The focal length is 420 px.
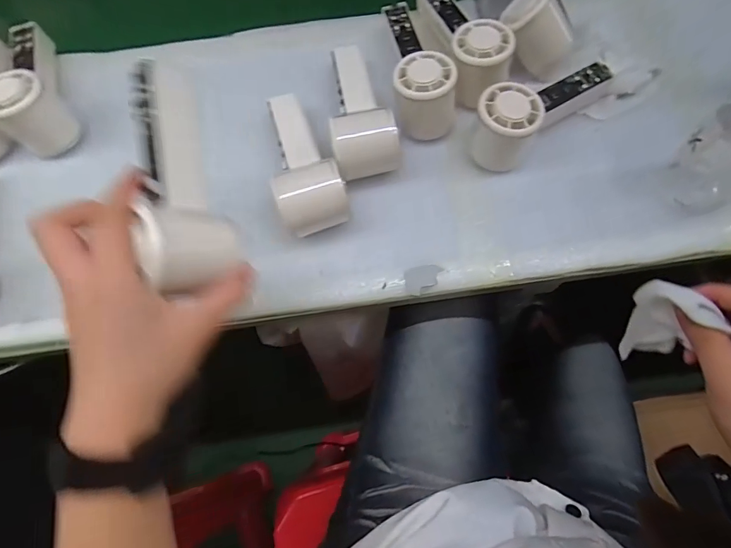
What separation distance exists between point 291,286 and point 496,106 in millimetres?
237

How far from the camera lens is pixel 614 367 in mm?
554

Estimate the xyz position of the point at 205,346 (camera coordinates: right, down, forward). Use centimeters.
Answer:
(-9.3, 4.2, 25.4)

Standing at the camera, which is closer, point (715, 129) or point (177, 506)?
point (715, 129)

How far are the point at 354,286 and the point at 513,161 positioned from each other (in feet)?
0.623

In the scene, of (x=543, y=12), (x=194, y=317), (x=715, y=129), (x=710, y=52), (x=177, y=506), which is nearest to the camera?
(x=194, y=317)

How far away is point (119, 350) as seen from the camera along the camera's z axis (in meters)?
0.228

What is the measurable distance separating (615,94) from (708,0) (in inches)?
10.99

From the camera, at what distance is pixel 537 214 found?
38.7cm

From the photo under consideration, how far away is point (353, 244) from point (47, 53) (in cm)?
39.4

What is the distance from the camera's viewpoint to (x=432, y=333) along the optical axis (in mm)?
424

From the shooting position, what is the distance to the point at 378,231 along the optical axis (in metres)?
0.395

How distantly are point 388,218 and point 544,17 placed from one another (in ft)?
0.764

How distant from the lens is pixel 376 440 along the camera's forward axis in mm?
413

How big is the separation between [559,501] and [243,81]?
53.2 centimetres

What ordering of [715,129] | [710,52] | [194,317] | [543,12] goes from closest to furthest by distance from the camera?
[194,317]
[715,129]
[543,12]
[710,52]

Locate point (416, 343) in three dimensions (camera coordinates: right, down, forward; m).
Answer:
(0.054, 0.072, 0.427)

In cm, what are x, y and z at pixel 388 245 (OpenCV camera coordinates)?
(2.3, -2.7, 38.7)

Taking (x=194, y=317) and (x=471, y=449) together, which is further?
(x=471, y=449)

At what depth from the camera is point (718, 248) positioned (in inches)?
14.10

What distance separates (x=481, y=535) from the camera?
0.312m

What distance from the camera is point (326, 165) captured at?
35.4 cm
